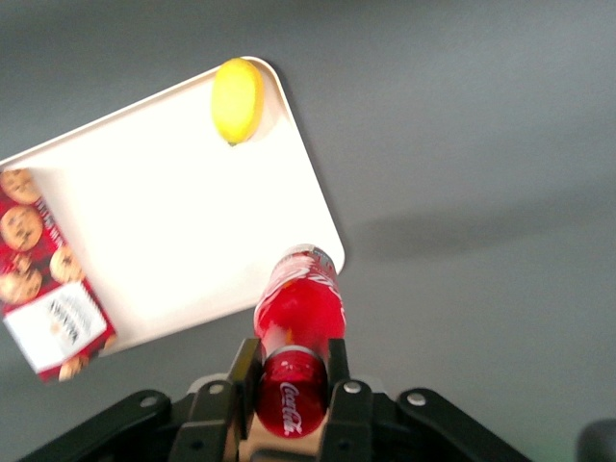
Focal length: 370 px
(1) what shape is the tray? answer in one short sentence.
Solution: it's a rectangle with rounded corners.
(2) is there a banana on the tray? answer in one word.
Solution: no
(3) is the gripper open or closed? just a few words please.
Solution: partly open, around a bottle
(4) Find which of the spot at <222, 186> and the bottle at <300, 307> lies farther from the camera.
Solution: the spot at <222, 186>
